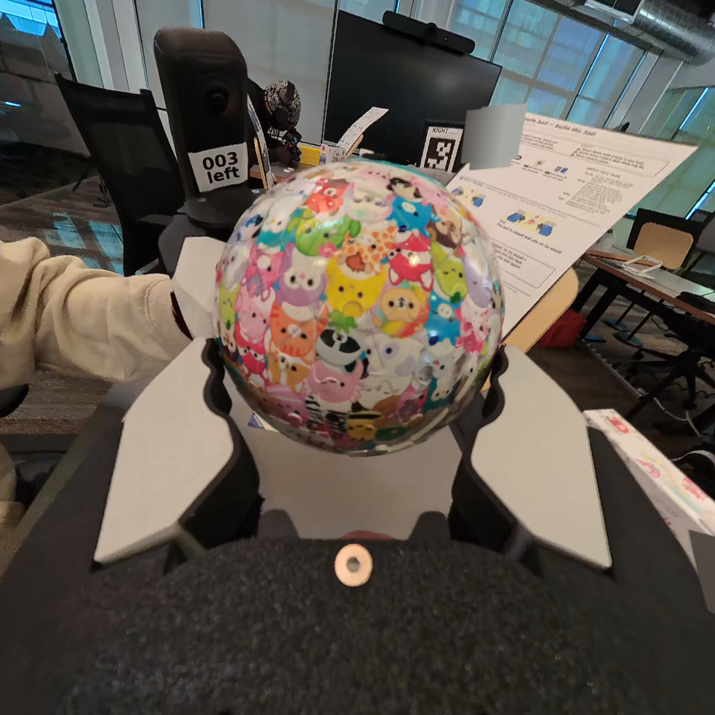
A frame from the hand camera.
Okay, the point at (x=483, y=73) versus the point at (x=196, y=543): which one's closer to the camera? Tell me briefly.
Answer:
It looks like the point at (x=196, y=543) is nearer.
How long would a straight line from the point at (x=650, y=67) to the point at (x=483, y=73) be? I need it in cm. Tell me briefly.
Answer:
Roughly 349 centimeters.
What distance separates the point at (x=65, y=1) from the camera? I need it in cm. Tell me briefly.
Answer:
About 317 centimeters.
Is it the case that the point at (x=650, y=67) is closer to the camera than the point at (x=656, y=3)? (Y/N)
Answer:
N
